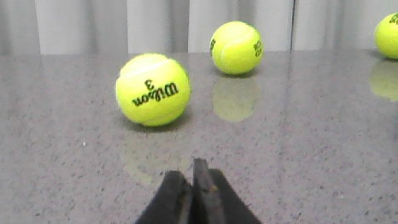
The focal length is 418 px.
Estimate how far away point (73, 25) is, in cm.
65.7
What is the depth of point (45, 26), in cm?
65.4
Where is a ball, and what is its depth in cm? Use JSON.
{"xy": [152, 90], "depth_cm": 37.3}
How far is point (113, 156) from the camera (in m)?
0.350
